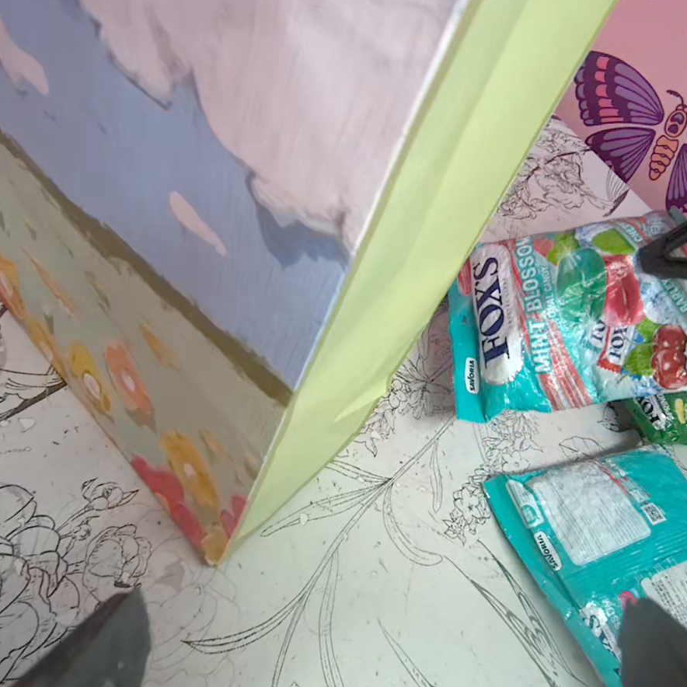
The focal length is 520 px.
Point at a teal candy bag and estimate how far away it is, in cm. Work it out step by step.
Pixel: (573, 331)
Edge pixels: (576, 228), (601, 401)
Span in the image = sqrt((601 - 576)**2 + (401 - 228)**2) = 175 px
Real span ~ 10.7 cm
Depth = focal length * real span / span in the image = 520 * 10.7 / 175 = 31.8 cm
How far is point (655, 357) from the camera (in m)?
0.325
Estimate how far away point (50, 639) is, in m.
0.219
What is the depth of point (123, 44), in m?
0.121
